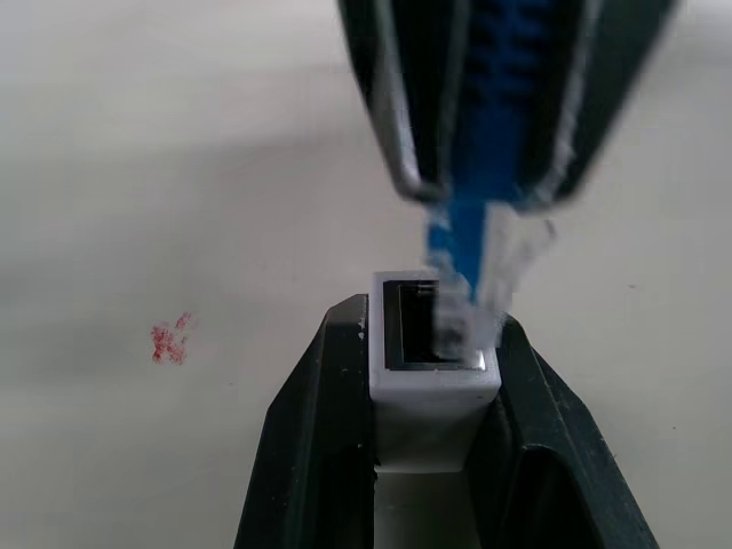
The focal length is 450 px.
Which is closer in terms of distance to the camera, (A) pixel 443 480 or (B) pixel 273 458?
(B) pixel 273 458

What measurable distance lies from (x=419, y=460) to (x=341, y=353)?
25 millimetres

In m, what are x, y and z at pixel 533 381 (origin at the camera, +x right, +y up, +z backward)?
(0.024, -0.015, -0.065)

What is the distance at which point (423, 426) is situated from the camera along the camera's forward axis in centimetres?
6.9

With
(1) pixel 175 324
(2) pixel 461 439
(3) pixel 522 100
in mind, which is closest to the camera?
(3) pixel 522 100

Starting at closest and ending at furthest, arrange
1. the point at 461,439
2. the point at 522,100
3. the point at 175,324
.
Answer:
the point at 522,100, the point at 461,439, the point at 175,324

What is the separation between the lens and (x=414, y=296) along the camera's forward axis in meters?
0.074

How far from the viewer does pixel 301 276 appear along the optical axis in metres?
0.113

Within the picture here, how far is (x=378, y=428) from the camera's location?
6.9 cm

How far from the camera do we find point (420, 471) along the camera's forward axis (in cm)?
8.0

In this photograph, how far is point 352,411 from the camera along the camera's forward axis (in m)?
0.060

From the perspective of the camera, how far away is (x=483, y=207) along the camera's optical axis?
55 mm

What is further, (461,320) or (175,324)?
(175,324)

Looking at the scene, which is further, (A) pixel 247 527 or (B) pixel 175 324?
(B) pixel 175 324

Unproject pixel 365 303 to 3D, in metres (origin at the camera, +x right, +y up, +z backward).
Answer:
(0.000, -0.005, -0.081)

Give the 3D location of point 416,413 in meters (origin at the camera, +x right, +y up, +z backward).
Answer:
(0.007, -0.020, -0.067)

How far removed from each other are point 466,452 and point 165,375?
6.8 cm

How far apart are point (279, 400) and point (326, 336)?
0.013 meters

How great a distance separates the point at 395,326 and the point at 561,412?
2.6 cm

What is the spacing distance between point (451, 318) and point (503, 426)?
0.65 inches

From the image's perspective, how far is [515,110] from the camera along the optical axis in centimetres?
4.9

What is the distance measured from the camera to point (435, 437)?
7.2 centimetres
